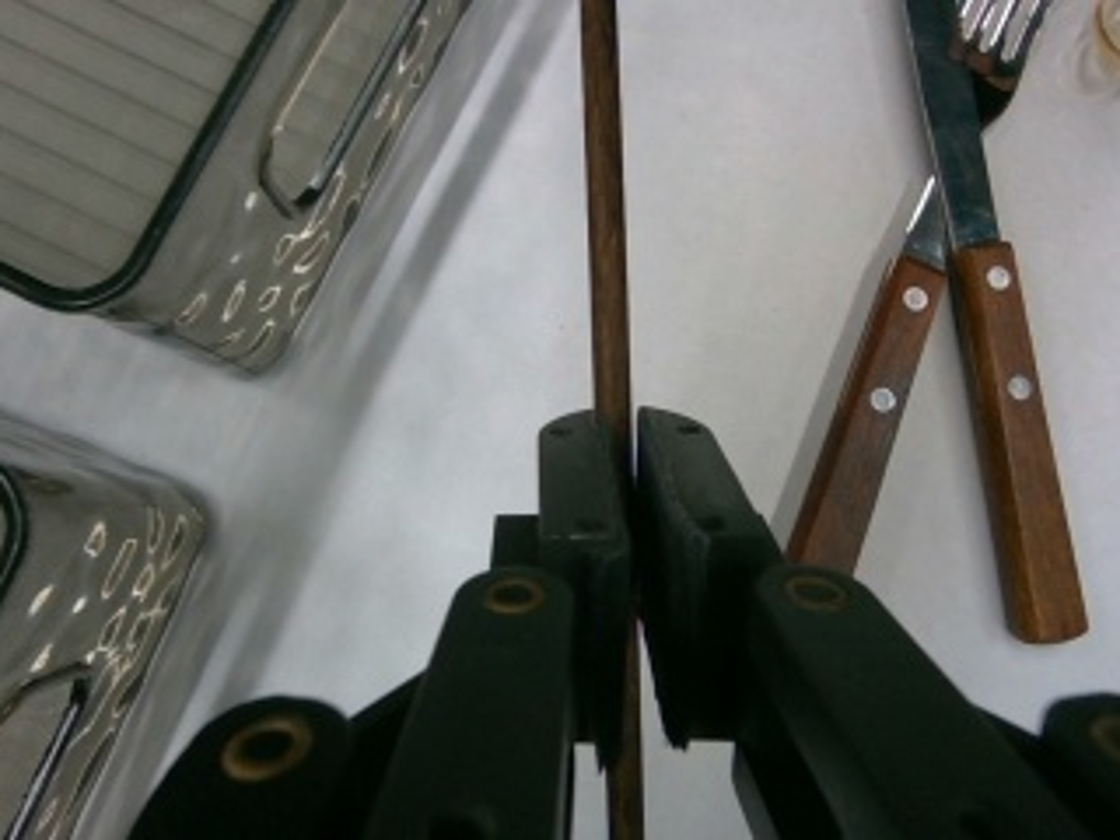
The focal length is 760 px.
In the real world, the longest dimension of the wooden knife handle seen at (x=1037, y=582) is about 97mm.
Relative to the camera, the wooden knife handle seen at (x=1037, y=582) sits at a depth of 180mm.
